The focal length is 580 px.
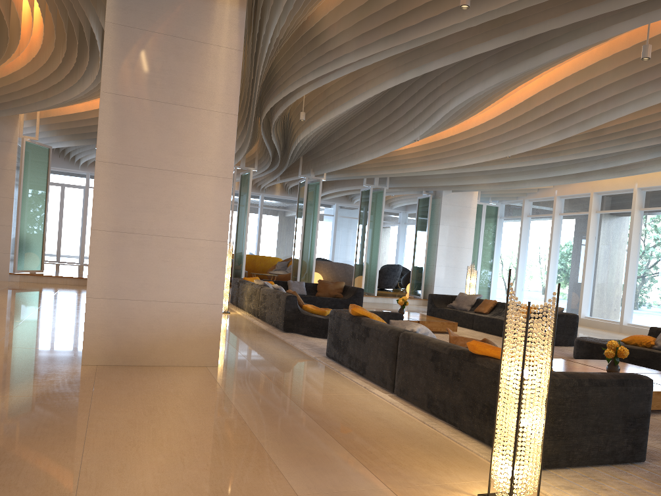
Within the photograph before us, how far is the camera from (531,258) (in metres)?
17.5

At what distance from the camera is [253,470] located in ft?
10.2

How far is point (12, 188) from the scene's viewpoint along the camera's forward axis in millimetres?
14000

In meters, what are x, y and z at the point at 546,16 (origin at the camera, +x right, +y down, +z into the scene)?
(2.04, -2.18, 5.56)

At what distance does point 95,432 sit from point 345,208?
2154 centimetres

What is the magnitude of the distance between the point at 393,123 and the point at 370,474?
8904mm

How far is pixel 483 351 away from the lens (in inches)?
156

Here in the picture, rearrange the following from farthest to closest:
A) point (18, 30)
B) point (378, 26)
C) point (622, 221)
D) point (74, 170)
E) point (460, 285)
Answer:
point (74, 170), point (460, 285), point (622, 221), point (18, 30), point (378, 26)

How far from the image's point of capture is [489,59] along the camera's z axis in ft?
23.6

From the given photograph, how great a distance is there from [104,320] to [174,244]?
946 millimetres

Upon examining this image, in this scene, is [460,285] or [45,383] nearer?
[45,383]

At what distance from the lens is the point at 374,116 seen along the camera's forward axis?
37.5ft

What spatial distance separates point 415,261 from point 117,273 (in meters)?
13.8

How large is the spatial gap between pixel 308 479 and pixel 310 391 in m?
2.03

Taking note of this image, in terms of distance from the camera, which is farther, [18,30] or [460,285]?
[460,285]

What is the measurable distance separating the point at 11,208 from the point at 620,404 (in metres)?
14.1

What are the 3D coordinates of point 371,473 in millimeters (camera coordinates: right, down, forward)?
(226, 1253, 3163)

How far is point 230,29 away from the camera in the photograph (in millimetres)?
5830

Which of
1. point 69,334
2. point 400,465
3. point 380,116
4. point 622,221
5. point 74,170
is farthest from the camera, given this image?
point 74,170

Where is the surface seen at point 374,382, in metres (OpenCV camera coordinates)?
(0.42, 1.29, 5.50)

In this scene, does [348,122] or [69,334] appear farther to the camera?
[348,122]

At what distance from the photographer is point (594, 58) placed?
7.40 metres

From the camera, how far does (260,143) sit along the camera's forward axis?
15.0 m
